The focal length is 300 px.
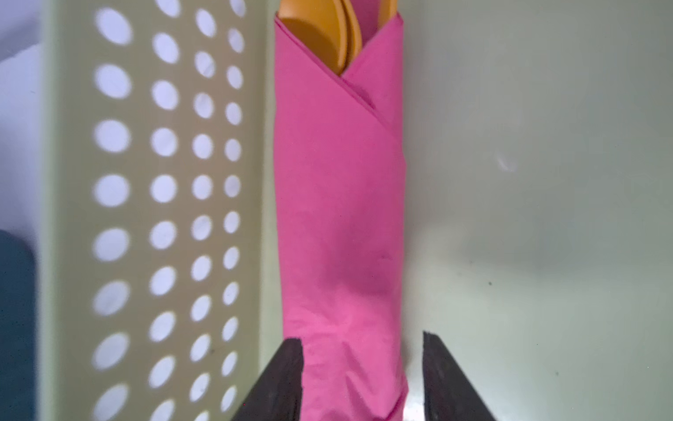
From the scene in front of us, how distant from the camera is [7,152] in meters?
0.236

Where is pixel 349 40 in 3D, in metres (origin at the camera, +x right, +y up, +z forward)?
(0.005, 0.059, 0.106)

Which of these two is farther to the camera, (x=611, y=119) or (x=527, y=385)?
(x=527, y=385)

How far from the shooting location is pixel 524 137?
106 mm

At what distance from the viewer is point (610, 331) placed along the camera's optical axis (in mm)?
103

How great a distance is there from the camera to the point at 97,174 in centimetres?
8.7

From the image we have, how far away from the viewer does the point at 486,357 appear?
0.394 ft

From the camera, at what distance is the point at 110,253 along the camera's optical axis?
0.306ft

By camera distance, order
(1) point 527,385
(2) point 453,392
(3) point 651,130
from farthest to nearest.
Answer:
(1) point 527,385
(3) point 651,130
(2) point 453,392

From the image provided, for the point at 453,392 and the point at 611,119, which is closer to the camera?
the point at 453,392

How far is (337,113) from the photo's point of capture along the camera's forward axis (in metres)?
0.107

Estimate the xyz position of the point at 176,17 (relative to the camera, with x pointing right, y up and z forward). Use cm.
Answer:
(-5.3, 6.1, 9.9)

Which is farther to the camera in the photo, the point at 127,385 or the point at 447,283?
the point at 447,283

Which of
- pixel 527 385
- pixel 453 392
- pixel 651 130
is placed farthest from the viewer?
pixel 527 385

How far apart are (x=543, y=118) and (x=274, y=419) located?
123 mm

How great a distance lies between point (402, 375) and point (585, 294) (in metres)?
0.074

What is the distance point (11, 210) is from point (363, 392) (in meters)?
0.283

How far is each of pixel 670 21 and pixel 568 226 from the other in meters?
0.072

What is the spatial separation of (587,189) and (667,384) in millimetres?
66

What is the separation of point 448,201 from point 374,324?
54 mm

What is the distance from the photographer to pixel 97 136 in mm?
85

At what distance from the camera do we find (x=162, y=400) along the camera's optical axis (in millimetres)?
112

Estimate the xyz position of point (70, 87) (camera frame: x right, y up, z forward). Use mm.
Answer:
(-68, 30, 79)
